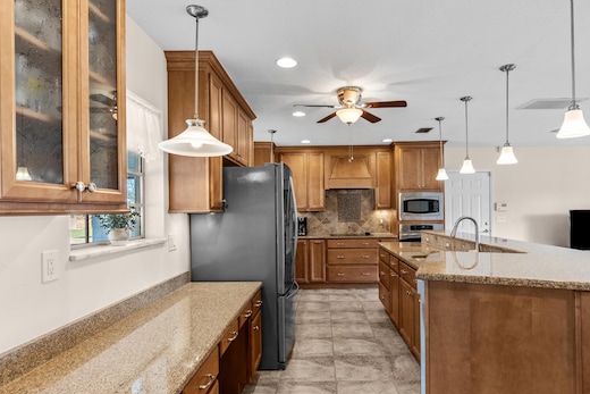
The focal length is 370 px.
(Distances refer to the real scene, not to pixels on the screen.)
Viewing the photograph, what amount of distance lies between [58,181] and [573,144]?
762cm

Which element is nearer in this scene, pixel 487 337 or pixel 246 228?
pixel 487 337

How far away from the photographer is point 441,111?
4.13m

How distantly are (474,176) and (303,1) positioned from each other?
5.62 metres

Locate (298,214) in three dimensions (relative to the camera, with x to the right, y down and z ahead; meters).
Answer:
(0.09, 0.31, 6.55)

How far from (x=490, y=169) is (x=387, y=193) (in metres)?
2.00

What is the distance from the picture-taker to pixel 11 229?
4.41 feet

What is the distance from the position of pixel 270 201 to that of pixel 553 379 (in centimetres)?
210

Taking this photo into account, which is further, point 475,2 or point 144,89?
point 144,89

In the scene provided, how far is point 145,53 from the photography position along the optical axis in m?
2.38

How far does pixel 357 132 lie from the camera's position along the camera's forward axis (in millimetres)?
5226

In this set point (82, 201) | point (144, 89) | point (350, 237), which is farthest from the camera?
point (350, 237)

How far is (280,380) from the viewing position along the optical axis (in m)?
2.80

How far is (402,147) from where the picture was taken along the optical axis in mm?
5930

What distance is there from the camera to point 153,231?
2533 mm

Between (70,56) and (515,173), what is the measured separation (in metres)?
7.07

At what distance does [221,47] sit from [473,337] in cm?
232

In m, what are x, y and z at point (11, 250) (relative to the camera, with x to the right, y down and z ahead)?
(-0.98, 0.19, 1.34)

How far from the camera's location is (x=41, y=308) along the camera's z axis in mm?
1449

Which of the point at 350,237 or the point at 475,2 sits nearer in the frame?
the point at 475,2

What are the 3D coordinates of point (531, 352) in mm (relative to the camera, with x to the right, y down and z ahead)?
(1035, 680, 1522)

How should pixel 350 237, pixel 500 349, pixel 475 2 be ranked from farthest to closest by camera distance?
1. pixel 350 237
2. pixel 475 2
3. pixel 500 349

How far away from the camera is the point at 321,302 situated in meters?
5.14
